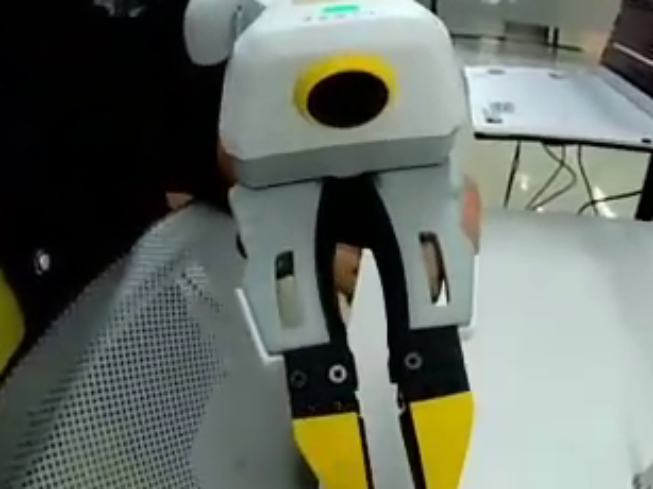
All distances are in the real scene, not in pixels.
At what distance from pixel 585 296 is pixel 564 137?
17.5 cm

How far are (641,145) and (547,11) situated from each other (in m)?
5.49

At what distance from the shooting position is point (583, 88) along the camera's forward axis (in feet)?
1.87

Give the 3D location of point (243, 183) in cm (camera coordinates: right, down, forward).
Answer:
(-2.9, -2.2, 15.6)

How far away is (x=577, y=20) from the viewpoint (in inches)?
173.29

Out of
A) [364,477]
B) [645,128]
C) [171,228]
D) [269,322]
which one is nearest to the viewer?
[364,477]

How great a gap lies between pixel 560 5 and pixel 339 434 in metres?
5.95

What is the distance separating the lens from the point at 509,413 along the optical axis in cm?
29.4

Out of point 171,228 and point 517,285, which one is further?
point 517,285

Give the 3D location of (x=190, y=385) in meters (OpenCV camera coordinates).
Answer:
(-0.081, 0.079, 0.246)

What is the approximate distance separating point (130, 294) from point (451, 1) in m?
5.99

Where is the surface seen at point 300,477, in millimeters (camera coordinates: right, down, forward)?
(-22, 161, 286)

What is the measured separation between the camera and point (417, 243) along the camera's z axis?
0.15m

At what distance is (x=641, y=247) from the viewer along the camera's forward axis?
0.47 m

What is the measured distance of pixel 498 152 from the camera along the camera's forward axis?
113.13 inches

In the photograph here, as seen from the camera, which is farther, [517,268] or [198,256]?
[517,268]

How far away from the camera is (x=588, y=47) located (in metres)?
4.49

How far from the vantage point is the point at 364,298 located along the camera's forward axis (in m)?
0.43

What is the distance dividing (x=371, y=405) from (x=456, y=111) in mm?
246

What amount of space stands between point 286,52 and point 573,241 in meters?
0.49

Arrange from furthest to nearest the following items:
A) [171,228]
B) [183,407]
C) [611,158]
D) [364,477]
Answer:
[611,158] > [171,228] > [183,407] > [364,477]

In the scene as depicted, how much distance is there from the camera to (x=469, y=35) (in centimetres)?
513.0

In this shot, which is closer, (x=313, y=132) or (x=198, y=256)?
(x=313, y=132)
